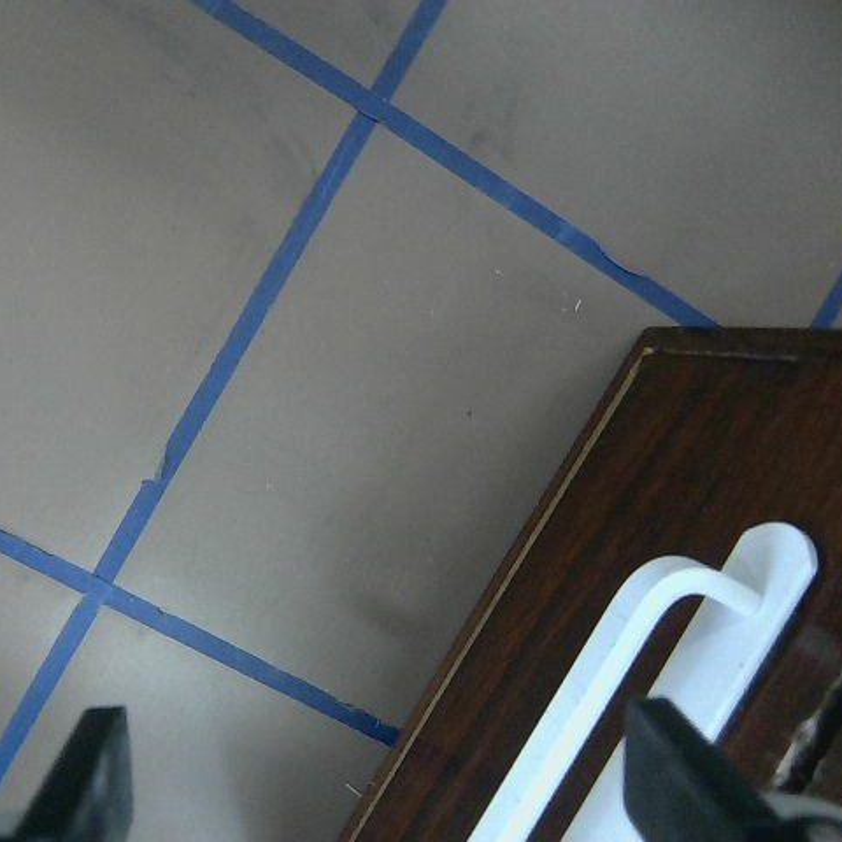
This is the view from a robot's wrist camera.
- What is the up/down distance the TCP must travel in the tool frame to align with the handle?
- 0.6 cm up
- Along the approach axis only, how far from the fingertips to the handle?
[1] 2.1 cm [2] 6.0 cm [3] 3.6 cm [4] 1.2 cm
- 2
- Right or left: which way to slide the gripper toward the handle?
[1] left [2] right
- 2
